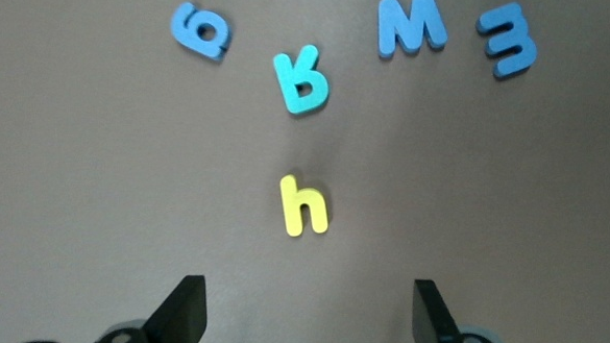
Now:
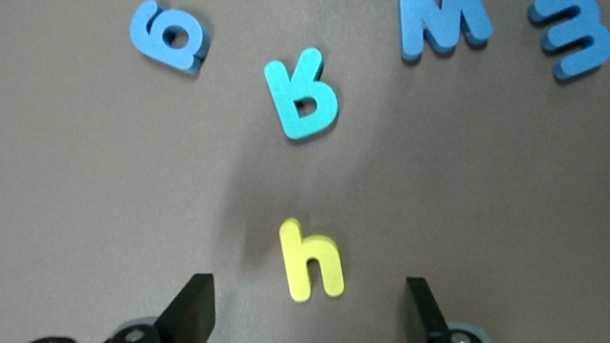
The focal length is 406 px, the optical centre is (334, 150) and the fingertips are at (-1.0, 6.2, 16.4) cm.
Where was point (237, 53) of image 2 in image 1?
[252, 46]
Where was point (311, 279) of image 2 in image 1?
[303, 220]
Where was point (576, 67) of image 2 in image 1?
[509, 68]
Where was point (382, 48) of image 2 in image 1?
[364, 47]
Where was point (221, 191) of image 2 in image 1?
[236, 151]
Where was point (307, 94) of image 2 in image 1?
[305, 80]
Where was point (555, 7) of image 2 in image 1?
[495, 22]
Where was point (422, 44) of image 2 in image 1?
[394, 45]
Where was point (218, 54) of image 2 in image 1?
[238, 46]
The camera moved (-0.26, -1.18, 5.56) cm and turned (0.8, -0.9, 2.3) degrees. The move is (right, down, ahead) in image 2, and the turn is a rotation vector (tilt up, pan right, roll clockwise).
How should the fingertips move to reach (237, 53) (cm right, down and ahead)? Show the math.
Same point in image 1: (252, 46)
Lens distortion: small
Without the rotation = (252, 46) rotated by (-0.8, 0.9, -2.3) degrees = (255, 56)
Shift in x = 255 - 237 = 18 px
Pixels from centre = 255 - 334 = -79 px
Depth = (focal length · move right - pixels from centre · move ahead) / shift = (406 · (-0.26) - (-79) · 5.56) / 18 = (-105.56 - (-439.24)) / 18 = 333.68 / 18 = 18.5 cm
Right of the camera = (x - centre x) · depth / focal length = (237 - 334) · 18.5 / 406 = -4.4 cm
Down from the camera = (y - centre y) · depth / focal length = (53 - 150) · 18.5 / 406 = -4.4 cm
Offset = (right, down, depth) - fingertips = (-4.4, -4.4, 18.5) - (-1.0, 6.2, 16.4) = (-3.4, -10.6, 2.1) cm
Would closing now pinch that exact spot? no
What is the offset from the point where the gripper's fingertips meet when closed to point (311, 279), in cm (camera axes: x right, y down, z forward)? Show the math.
Same point in image 1: (303, 220)
Lens distortion: small
Without the rotation = (303, 220) rotated by (-0.8, 0.9, -2.3) degrees = (312, 227)
Shift in y = 227 - 279 = -52 px
Pixels from centre = 227 - 150 = 77 px
Depth = (focal length · move down - pixels from centre · move ahead) / shift = (406 · (-1.18) - 77 · 5.56) / (-52) = (-479.08 - 428.12) / (-52) = -907.2 / (-52) = 17.4 cm
Right of the camera = (x - centre x) · depth / focal length = (311 - 334) · 17.4 / 406 = -1.0 cm
Down from the camera = (y - centre y) · depth / focal length = (279 - 150) · 17.4 / 406 = 5.5 cm
Offset = (right, down, depth) - fingertips = (-1.0, 5.5, 17.4) - (-1.0, 6.2, 16.4) = (0.0, -0.7, 1.0) cm
Would closing now pinch that exact spot? maybe
